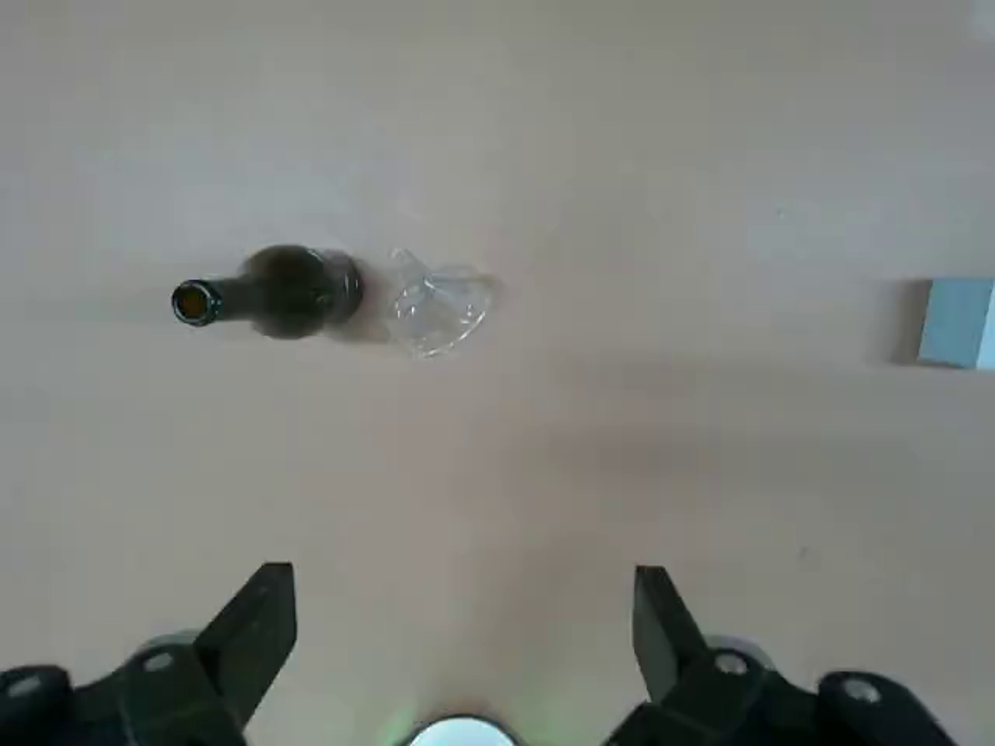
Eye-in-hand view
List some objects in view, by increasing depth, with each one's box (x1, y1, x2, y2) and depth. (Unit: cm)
- dark green glass bottle: [173, 246, 364, 339], 48.7 cm
- light blue box: [919, 278, 995, 370], 62.5 cm

